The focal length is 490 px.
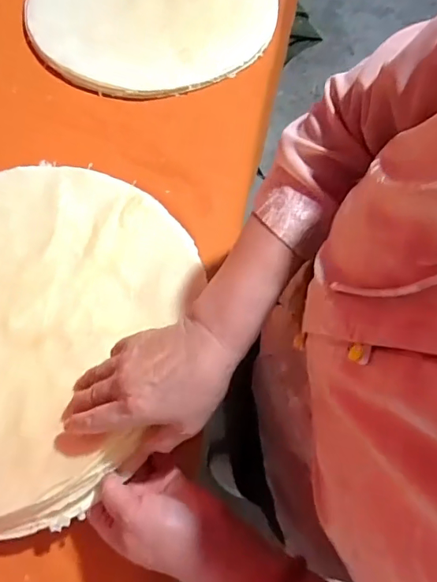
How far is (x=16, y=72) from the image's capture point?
2.222 feet

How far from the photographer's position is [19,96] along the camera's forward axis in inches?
25.55

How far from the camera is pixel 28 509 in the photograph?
0.410m

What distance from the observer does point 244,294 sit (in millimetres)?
383

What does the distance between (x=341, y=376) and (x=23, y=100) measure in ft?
1.936

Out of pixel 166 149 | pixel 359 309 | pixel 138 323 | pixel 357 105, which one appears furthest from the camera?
pixel 166 149

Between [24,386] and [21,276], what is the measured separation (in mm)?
120

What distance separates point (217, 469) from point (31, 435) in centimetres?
81.6

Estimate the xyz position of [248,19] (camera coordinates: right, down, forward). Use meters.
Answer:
(0.044, -0.407, 0.704)

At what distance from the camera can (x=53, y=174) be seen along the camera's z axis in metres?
0.570

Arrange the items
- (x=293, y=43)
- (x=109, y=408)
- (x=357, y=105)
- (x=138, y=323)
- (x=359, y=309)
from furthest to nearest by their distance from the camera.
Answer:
(x=293, y=43) → (x=138, y=323) → (x=109, y=408) → (x=357, y=105) → (x=359, y=309)

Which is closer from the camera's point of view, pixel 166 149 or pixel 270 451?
pixel 270 451

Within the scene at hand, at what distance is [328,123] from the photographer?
372 mm

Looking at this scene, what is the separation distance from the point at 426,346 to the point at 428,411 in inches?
1.25

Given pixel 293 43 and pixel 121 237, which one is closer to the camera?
pixel 121 237

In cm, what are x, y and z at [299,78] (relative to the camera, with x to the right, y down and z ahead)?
(28.3, -74.7, 167.8)

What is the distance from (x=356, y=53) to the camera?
5.576 ft

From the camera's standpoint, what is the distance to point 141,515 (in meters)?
0.381

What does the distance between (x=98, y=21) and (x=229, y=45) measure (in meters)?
0.191

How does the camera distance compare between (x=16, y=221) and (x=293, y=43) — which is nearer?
(x=16, y=221)

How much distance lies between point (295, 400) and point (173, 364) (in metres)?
0.107

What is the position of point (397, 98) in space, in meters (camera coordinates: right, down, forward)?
(0.119, -0.128, 0.325)

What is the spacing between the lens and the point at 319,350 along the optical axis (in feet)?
0.971
